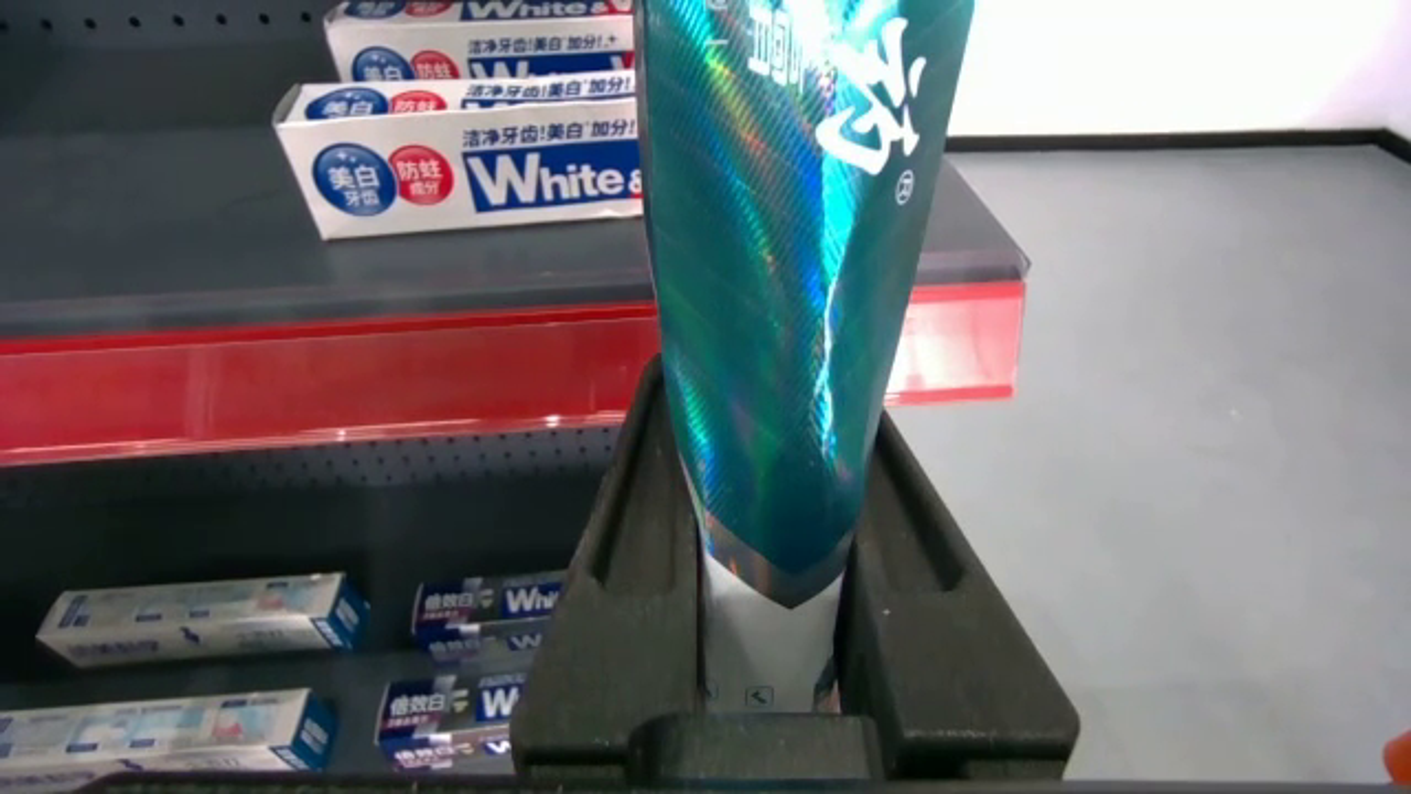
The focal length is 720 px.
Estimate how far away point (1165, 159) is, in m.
1.98
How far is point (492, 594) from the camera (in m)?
0.56
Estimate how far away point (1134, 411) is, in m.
1.33
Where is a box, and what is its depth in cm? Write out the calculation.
Pixel: (292, 614)
Edge pixels: (200, 582), (205, 657)
Apparent size = sqrt((205 - 200)^2 + (657 - 582)^2) = 75 px
Real size: about 6.4 cm
Depth = focal length * real size / apparent size = 720 * 6.4 / 75 = 61.4 cm
